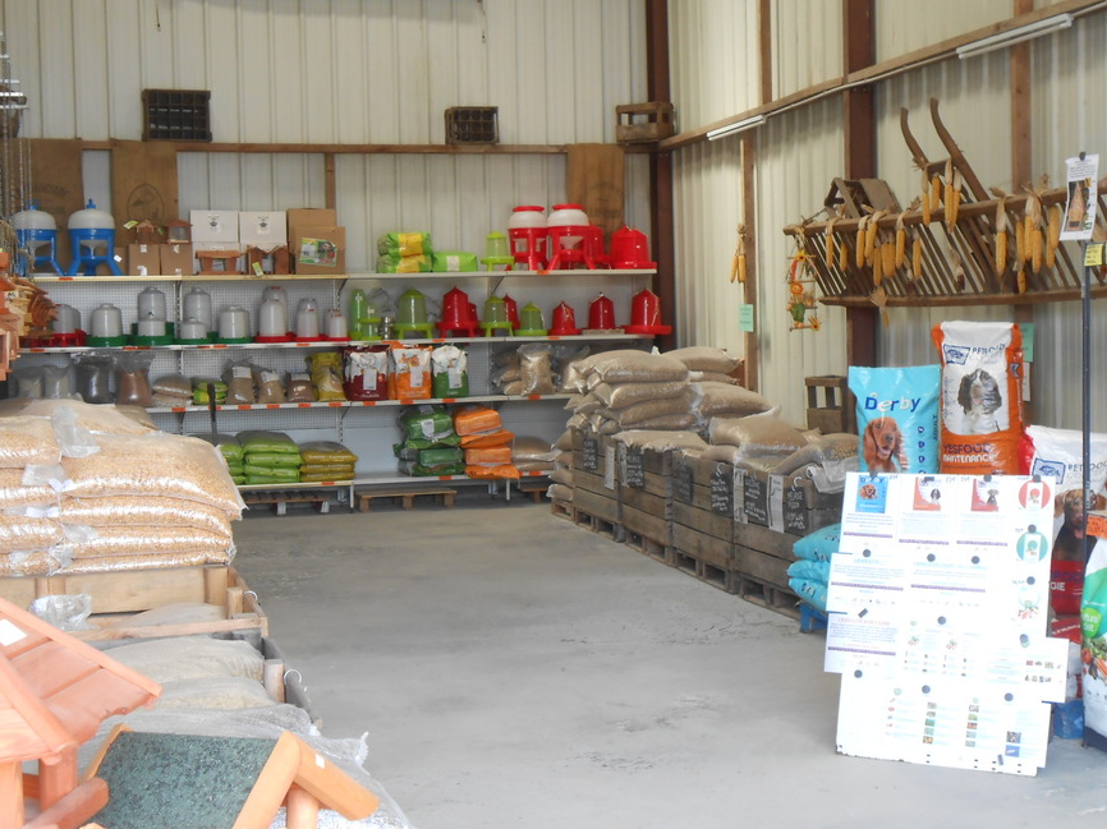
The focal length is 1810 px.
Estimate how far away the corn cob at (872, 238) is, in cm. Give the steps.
Opposite edges: (874, 212), (867, 264)
True span ≈ 30.3 cm
Span in pixels = √((874 − 867)² + (264 − 212)²) = 52 px
Distance = focal length × true span ÷ span in pixels = 1810 × 30.3 ÷ 52 = 1054.7 cm
